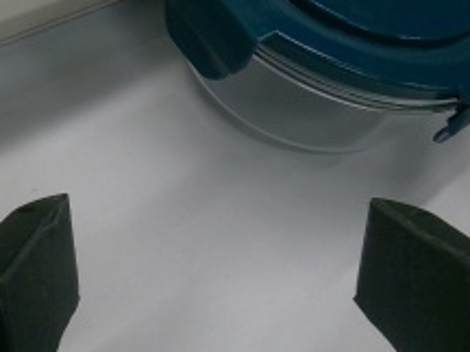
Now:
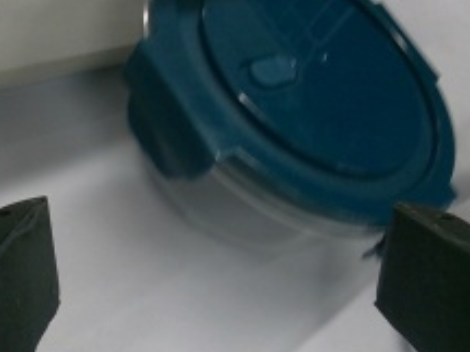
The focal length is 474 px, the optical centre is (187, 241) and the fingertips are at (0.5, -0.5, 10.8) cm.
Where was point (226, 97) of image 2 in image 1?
out of view
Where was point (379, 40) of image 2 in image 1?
out of view
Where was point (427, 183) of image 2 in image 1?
out of view
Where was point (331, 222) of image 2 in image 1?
[398, 100]
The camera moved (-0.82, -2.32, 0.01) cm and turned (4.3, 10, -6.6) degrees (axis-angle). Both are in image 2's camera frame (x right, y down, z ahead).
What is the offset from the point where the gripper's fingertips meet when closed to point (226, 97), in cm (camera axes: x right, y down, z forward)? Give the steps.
In image 1: out of view, so can't triangulate
Depth by eye ≈ 16.0 cm
Right of the camera = (x - centre x) × depth / focal length = (226 - 187) × 16.0 / 474 = 1.3 cm
Down from the camera = (y - centre y) × depth / focal length = (97 - 241) × 16.0 / 474 = -4.9 cm
From the fingertips = (right, down, depth) - fingertips = (1.3, -4.9, 16.0) - (0.5, -0.5, 10.8) = (0.8, -4.4, 5.2) cm
Would closing now pinch that exact spot? no
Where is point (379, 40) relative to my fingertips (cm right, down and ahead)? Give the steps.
In image 1: out of view, so can't triangulate
Depth by eye ≈ 21.9 cm
Right of the camera ≈ 9.0 cm
Down from the camera ≈ -9.4 cm
From the fingertips = (right, down, depth) - fingertips = (9.0, -9.4, 21.9) - (0.5, -0.5, 10.8) = (8.5, -8.9, 11.1) cm
Would closing now pinch that exact spot? no
